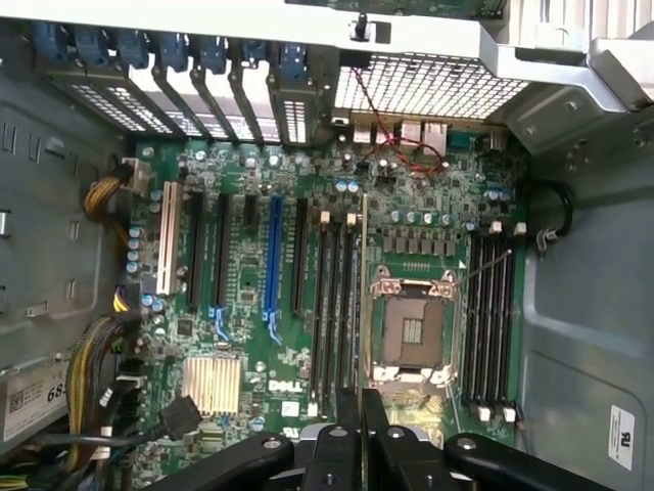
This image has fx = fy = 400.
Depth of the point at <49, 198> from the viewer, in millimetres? The depth is 231mm.
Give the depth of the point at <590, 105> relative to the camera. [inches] That's 8.1in.
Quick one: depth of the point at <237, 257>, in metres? Around 0.323m.
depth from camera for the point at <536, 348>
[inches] Maybe 12.3in.
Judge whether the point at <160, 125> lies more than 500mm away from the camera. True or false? false
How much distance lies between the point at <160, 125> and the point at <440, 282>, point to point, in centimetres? I get 24.6cm.
